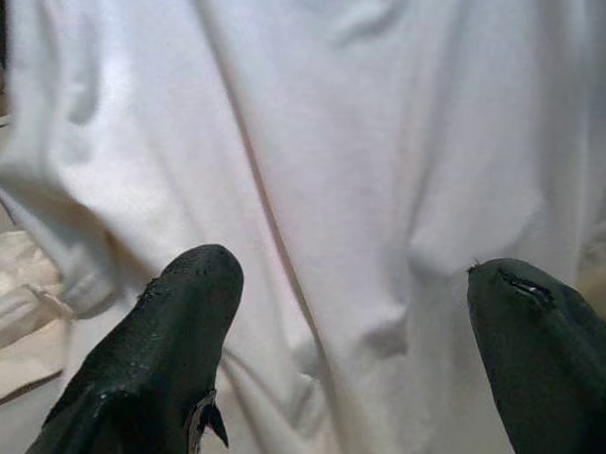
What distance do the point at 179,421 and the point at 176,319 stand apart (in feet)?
0.050

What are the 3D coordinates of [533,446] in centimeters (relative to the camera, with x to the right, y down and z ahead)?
(3.8, 3.6, 7.2)

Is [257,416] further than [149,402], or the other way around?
[257,416]

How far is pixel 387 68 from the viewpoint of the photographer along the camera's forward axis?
0.844 ft

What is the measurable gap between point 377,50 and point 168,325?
0.749 feet

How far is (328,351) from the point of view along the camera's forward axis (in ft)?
0.833

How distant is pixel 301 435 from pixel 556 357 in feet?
0.685

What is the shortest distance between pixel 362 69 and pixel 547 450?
224mm

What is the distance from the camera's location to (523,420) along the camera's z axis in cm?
7.6

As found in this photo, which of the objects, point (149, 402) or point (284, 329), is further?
point (284, 329)

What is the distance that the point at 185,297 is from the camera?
0.246 feet

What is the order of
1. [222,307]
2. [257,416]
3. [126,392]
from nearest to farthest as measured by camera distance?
1. [126,392]
2. [222,307]
3. [257,416]

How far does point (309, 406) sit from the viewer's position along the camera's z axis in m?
0.257

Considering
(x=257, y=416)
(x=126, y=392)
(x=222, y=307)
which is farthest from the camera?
(x=257, y=416)

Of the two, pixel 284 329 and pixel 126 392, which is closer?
pixel 126 392

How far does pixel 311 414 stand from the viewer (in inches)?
10.12

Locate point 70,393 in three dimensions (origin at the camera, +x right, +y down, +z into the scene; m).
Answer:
(-0.031, 0.022, 0.060)

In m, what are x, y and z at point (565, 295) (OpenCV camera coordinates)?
(0.043, 0.011, 0.073)

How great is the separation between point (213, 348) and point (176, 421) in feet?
0.063

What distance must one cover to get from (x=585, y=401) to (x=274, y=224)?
0.200 m

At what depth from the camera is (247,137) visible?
0.800ft

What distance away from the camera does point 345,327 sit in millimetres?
255

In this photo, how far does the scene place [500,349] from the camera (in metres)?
0.085
